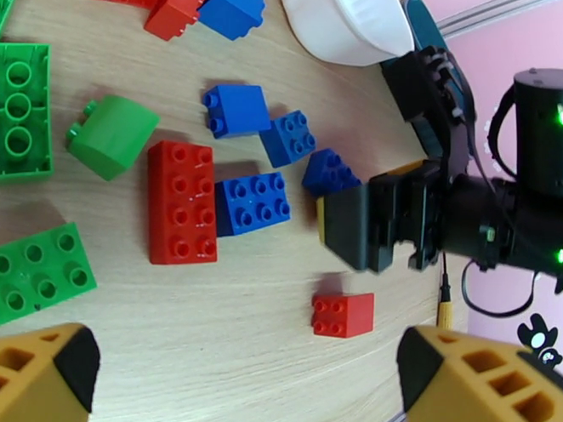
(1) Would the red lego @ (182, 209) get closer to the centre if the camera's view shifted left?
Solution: yes
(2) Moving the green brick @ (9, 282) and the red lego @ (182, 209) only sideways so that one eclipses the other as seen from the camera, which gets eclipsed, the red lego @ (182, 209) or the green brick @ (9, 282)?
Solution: the red lego
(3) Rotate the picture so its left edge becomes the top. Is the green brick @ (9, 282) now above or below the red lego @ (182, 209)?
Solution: above
